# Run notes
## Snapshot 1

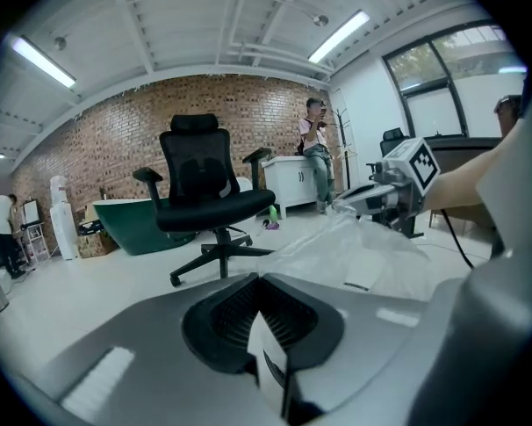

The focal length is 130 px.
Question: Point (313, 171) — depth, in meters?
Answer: Close to 1.58 metres.

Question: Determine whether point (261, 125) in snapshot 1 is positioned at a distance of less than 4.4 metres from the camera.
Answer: yes

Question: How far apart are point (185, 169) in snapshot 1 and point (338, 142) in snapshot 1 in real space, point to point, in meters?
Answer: About 2.93 metres apart.

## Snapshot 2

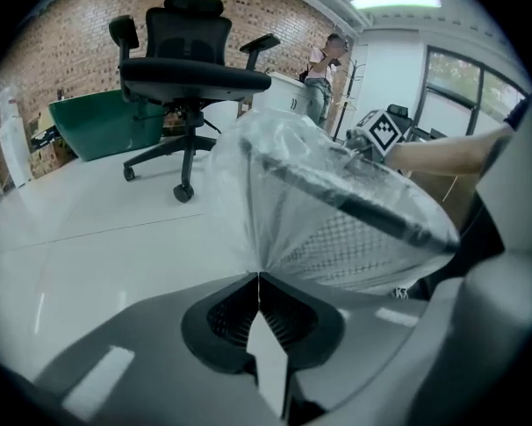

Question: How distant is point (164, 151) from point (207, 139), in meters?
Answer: Straight line: 0.21 metres.

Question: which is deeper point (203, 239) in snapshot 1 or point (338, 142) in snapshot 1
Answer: Point (338, 142) in snapshot 1, I'd say.

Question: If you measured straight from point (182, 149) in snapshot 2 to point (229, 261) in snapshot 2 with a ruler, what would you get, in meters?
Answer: roughly 0.57 metres

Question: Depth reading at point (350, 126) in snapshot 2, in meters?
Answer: Approximately 2.00 metres.

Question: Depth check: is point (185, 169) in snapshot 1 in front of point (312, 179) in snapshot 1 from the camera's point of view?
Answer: yes

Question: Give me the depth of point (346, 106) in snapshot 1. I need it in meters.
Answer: 2.00 metres.

